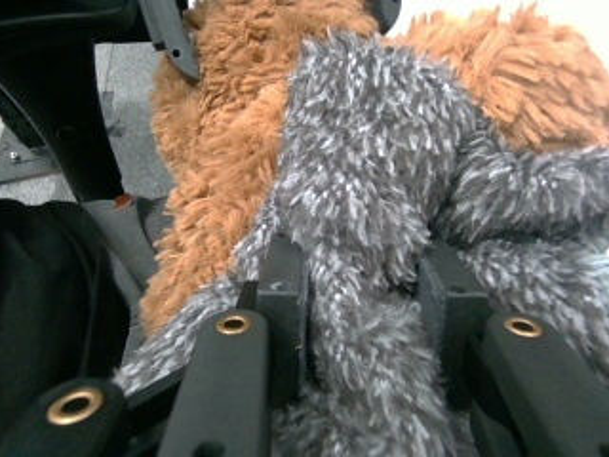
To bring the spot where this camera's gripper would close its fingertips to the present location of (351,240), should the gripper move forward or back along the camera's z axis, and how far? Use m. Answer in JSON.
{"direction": "back", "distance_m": 0.026}

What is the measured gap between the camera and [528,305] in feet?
0.275

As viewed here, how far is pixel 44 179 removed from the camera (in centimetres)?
122.7

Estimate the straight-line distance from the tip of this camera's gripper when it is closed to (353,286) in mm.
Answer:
30

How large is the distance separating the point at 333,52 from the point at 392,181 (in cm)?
4.2

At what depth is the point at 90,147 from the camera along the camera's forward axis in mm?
483

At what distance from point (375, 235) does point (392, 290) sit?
0.50 inches

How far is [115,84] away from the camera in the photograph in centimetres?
147.9

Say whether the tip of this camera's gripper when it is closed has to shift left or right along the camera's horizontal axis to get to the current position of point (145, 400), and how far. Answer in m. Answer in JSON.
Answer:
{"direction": "left", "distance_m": 0.035}

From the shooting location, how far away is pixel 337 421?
0.072m

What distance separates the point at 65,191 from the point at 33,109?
34.02 inches

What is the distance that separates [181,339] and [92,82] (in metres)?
0.435

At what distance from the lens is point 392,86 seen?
0.098m

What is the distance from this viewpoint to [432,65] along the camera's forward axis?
0.100 meters

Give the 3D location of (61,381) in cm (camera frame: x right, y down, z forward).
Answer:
(-15.3, 9.7, 26.1)

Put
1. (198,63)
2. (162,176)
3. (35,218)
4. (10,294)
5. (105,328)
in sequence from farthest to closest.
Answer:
1. (162,176)
2. (35,218)
3. (105,328)
4. (10,294)
5. (198,63)

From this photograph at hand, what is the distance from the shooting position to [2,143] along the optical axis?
1324 mm

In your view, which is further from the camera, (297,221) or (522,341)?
(297,221)

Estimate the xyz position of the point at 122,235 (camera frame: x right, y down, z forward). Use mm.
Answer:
(-168, 6, 383)

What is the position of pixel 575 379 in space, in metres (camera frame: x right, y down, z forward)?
(0.037, 0.021, 0.055)

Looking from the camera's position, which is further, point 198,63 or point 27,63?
point 27,63

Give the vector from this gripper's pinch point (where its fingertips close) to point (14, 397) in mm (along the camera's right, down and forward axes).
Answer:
(-178, 89, 127)

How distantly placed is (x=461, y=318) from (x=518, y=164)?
0.132 ft

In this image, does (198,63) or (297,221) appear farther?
(198,63)

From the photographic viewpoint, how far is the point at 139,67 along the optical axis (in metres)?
1.521

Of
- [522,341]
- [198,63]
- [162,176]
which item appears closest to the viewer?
[522,341]

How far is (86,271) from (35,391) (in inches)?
3.89
